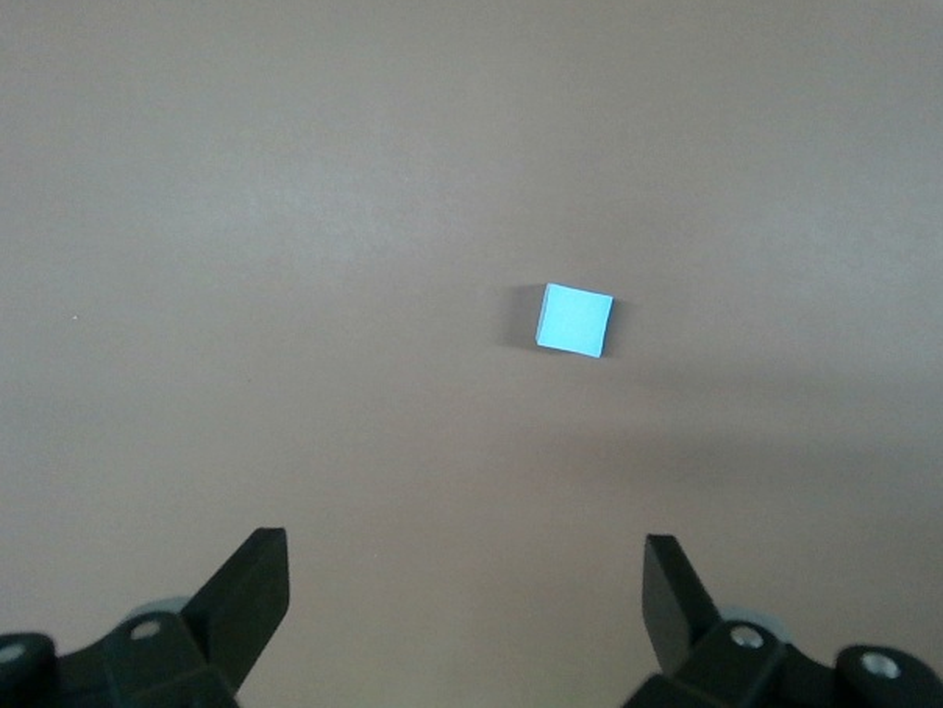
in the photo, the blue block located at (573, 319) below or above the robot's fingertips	above
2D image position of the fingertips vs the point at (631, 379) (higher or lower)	lower
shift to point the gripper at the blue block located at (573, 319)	right by 75 mm / up by 45 mm
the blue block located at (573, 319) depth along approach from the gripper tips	419 mm
